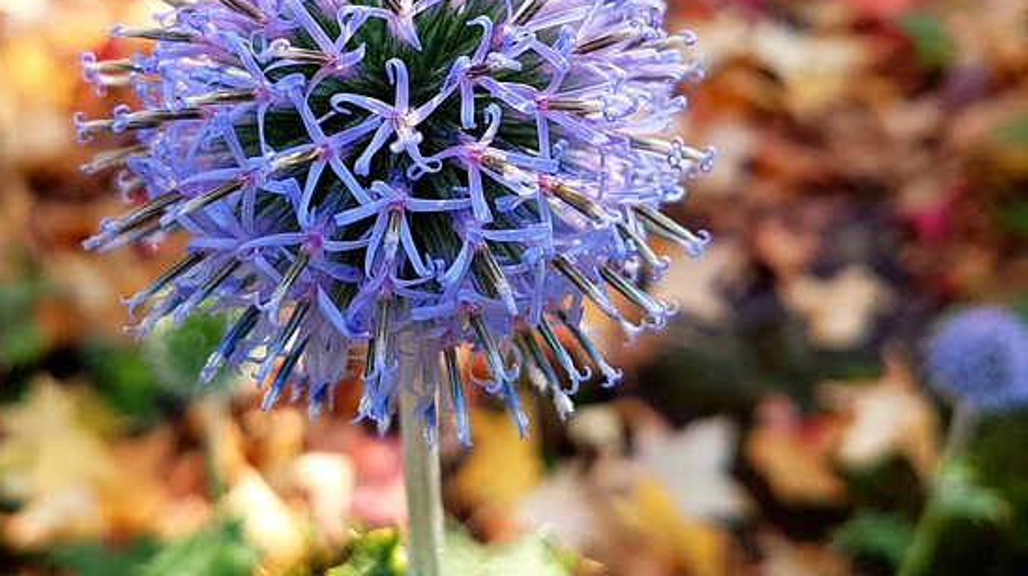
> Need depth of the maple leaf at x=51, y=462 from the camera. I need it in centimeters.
54.7 centimeters
